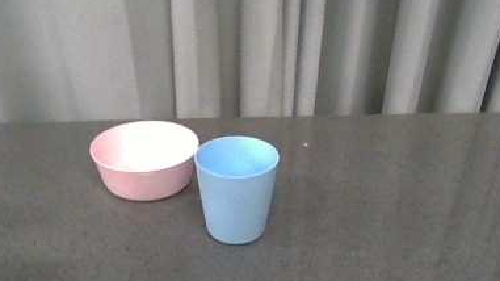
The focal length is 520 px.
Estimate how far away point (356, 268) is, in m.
0.466
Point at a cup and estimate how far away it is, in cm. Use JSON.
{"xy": [236, 164], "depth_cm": 50.9}
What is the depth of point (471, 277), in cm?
45.2
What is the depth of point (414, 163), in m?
0.625
